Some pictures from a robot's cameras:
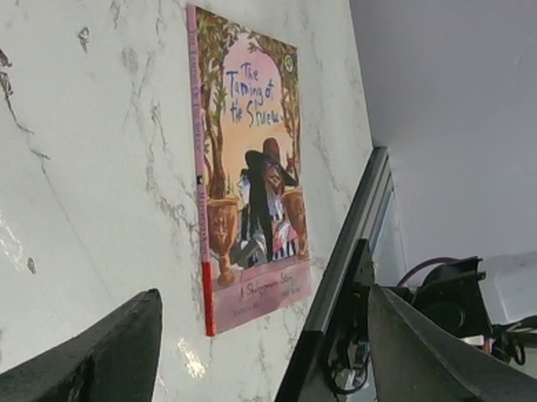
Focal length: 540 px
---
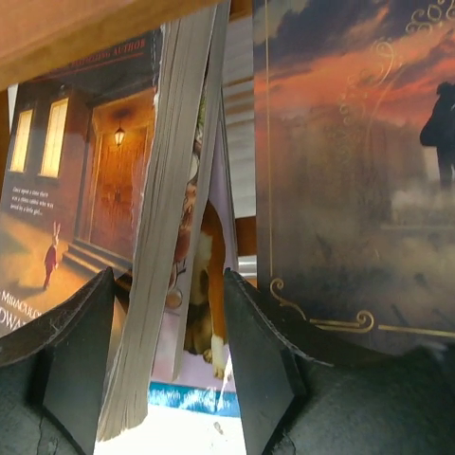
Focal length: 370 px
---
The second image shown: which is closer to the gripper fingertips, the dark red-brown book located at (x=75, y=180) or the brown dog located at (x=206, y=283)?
brown dog
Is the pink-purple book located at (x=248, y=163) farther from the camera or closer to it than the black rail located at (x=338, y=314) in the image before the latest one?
closer
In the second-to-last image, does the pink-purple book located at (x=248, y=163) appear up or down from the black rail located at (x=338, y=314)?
up
